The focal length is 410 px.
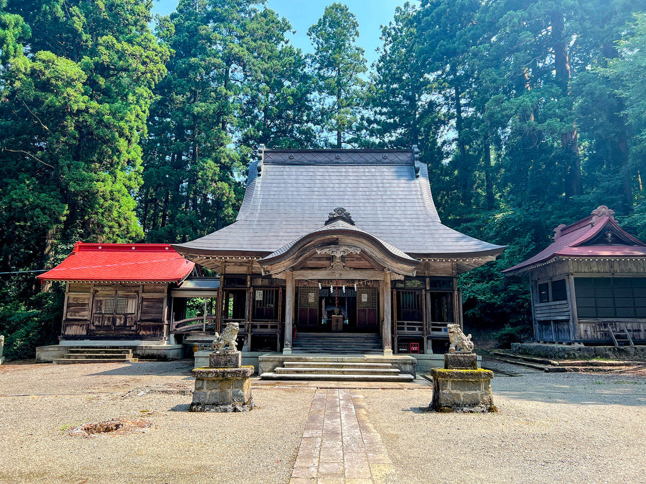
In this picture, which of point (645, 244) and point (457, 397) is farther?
point (645, 244)

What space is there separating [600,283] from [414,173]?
8.11m

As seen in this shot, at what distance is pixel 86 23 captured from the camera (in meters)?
24.8

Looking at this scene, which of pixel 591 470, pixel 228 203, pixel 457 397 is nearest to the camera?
pixel 591 470

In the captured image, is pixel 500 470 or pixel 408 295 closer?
pixel 500 470

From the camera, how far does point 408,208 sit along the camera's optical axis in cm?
1566

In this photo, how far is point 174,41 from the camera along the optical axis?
3241 centimetres

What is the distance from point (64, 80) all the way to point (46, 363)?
14.4 meters

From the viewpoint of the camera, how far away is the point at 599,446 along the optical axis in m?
4.80

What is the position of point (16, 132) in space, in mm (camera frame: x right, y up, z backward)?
(-16256, 5797, -21469)

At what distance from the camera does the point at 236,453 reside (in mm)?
4520

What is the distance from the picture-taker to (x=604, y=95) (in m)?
20.8

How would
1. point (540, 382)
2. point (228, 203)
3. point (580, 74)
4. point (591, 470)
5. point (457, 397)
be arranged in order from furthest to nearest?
point (228, 203) > point (580, 74) > point (540, 382) > point (457, 397) > point (591, 470)

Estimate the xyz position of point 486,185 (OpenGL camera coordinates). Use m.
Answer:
(11.27, 3.89, -27.91)

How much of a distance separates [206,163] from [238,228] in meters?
13.6

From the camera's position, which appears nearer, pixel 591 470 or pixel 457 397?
pixel 591 470

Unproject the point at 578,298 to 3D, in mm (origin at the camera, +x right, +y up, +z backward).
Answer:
(9245, -2040, -14648)

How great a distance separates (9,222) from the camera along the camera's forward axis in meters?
21.0

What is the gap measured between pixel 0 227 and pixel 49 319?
687 cm

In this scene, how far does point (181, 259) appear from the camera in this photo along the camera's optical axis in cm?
1894

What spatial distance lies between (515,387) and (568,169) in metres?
19.6

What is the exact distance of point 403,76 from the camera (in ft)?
105

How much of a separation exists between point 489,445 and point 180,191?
91.8 ft
